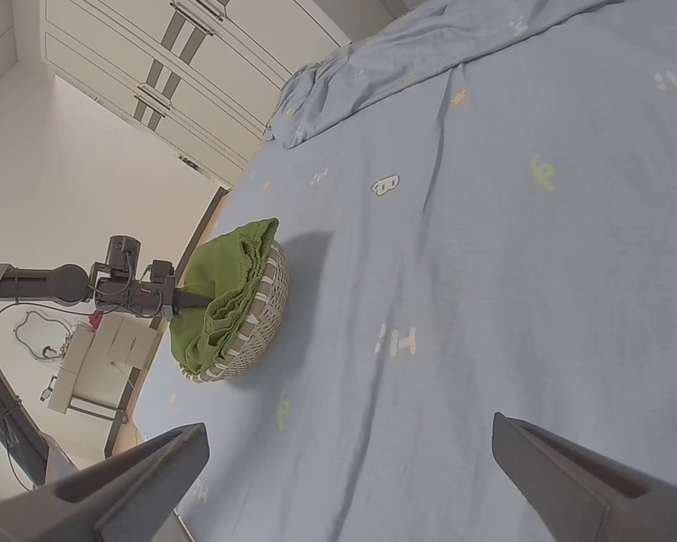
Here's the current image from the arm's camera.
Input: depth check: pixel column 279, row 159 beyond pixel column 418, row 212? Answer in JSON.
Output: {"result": true}
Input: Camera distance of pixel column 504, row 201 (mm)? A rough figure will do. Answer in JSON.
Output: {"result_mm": 294}
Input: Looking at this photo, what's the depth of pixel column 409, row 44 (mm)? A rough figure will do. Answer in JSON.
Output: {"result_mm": 559}
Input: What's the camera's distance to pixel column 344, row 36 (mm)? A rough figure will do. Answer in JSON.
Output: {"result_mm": 1018}
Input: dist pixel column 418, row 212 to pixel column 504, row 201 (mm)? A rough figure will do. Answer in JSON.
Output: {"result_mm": 111}
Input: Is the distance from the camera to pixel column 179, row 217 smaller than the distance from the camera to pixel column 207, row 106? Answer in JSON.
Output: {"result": false}
